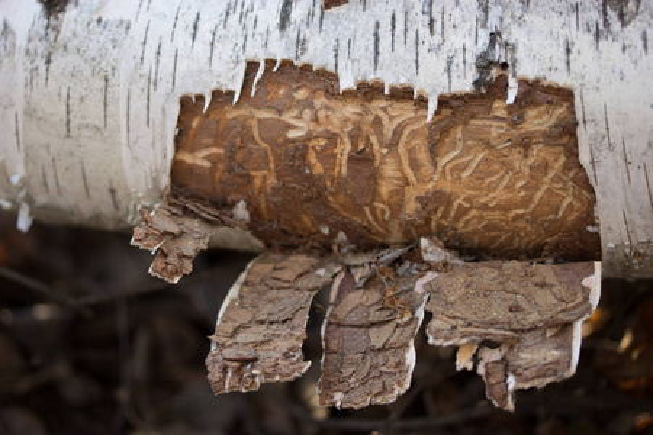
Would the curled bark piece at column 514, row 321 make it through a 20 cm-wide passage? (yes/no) yes
